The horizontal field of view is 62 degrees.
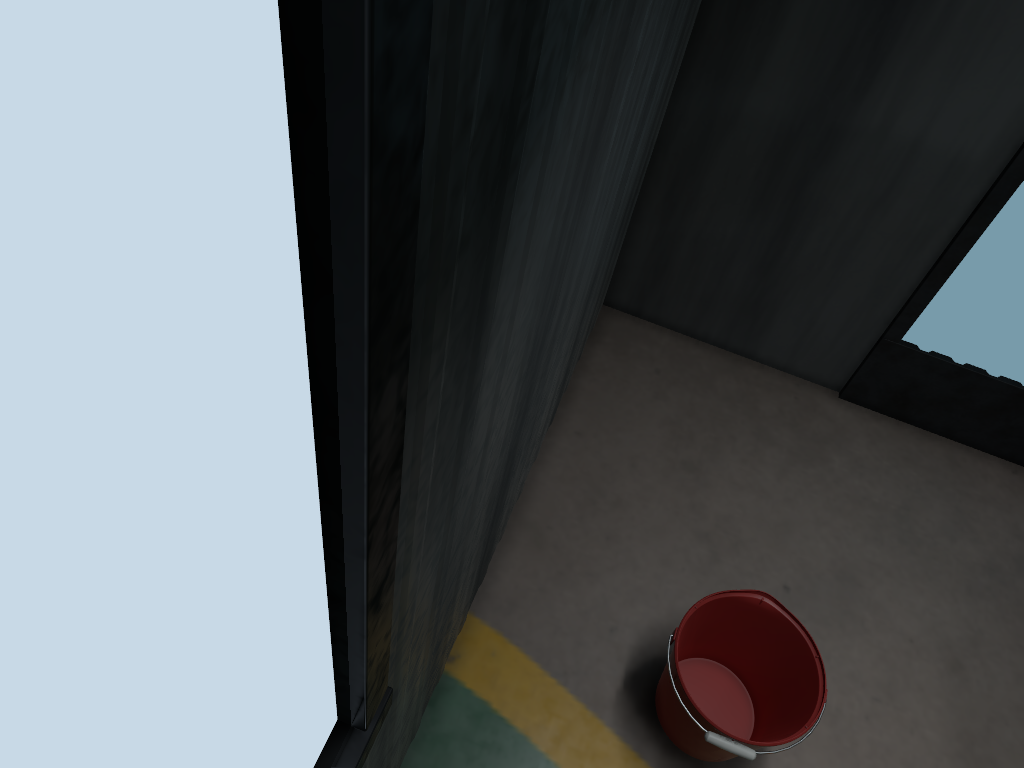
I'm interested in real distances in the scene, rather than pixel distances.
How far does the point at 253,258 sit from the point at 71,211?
81mm

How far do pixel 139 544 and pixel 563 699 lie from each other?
1.59 metres

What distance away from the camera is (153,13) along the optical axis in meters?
0.17

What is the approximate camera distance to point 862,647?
1866 mm

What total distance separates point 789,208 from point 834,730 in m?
1.13

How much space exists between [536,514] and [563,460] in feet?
0.54

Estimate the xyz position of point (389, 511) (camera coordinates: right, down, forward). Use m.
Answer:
(-0.063, 0.065, 0.439)

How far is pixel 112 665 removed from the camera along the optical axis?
0.842 ft

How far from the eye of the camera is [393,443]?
39.0 cm

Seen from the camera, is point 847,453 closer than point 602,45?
No

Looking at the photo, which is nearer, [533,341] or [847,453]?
[533,341]

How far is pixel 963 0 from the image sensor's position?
152.4 cm

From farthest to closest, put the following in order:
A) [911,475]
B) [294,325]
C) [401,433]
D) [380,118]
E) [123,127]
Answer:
[911,475] → [401,433] → [294,325] → [380,118] → [123,127]

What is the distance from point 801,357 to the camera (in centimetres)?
226.6

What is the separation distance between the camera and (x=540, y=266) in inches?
35.17

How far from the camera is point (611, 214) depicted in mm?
1521

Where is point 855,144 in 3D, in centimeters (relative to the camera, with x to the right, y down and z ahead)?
(71.8, -50.0, 178.8)

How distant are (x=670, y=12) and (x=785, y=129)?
0.74m

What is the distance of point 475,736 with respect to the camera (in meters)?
1.64

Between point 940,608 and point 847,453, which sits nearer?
point 940,608

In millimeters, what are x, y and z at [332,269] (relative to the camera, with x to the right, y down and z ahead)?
(-58, -37, 275)

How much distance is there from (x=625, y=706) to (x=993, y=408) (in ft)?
3.97

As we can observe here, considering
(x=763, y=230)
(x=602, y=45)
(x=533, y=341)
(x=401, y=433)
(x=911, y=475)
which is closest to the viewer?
(x=401, y=433)
